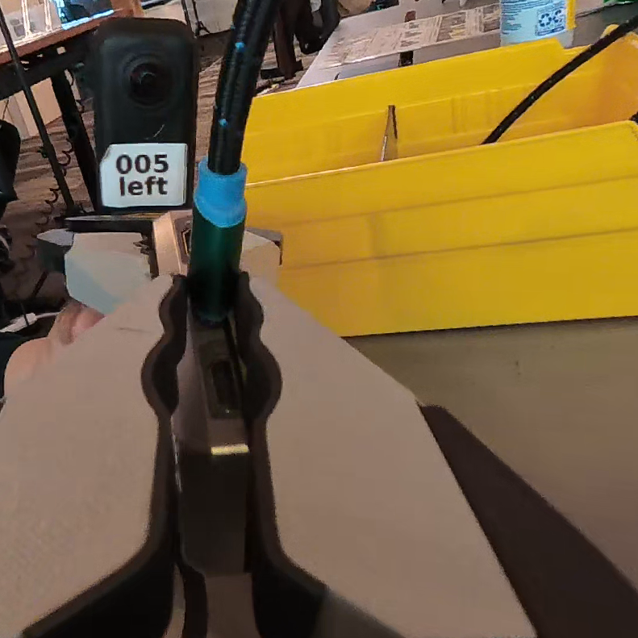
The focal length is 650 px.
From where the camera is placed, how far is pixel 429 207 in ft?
1.063

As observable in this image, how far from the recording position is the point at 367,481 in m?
0.084

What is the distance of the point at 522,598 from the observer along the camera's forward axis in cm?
7.2

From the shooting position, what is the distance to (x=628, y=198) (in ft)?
1.033

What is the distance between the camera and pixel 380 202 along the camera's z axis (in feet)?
1.062

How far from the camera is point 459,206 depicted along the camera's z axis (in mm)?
323

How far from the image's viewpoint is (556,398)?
31.1 centimetres
